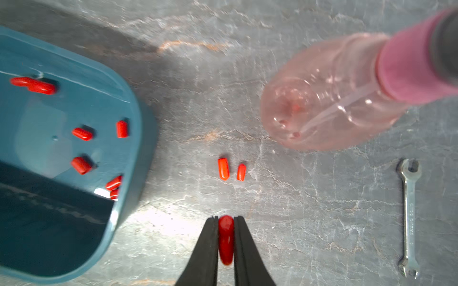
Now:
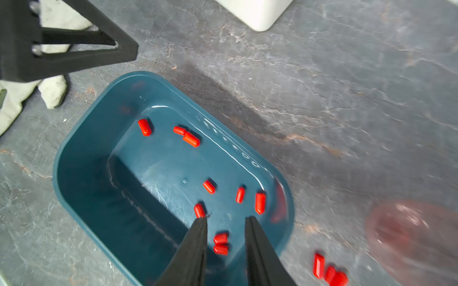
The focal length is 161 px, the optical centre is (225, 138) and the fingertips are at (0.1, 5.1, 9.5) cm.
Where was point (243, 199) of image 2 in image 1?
[129, 133]
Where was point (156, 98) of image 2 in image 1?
out of view
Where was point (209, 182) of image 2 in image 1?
[82, 129]
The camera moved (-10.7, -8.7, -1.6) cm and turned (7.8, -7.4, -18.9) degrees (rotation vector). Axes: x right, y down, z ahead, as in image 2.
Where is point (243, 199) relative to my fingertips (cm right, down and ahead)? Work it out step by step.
In image 1: (129, 133)
Lens distortion: small
With the camera's turn undone = (129, 133) rotated by (-7.8, 7.4, 18.9) degrees = (158, 129)
Shift in x = 158 - 243 = -85 px
Pixels from centre = 158 - 225 = -67 px
Depth = (focal length · move right - pixels from centre · move ahead) / shift = (161 · (-10.7) - (-67) · (-1.6)) / (-85) = (-1722.7 - 107.2) / (-85) = -1829.9 / (-85) = 21.5 cm
Right of the camera ≈ 2.4 cm
Down from the camera ≈ 7.6 cm
Offset = (right, down, depth) - fingertips = (2.4, 7.6, 21.5) - (0.1, 5.1, 9.5) = (2.3, 2.5, 12.0) cm
Would closing now pinch that exact spot? no
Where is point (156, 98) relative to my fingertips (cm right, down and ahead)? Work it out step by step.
In image 1: out of view, so can't triangulate
Depth ≈ 22.7 cm
Right of the camera ≈ -9.7 cm
Down from the camera ≈ -5.3 cm
Offset = (right, down, depth) - fingertips = (-9.7, -5.3, 22.7) - (0.1, 5.1, 9.5) = (-9.8, -10.4, 13.2) cm
Would closing now pinch that exact spot? no
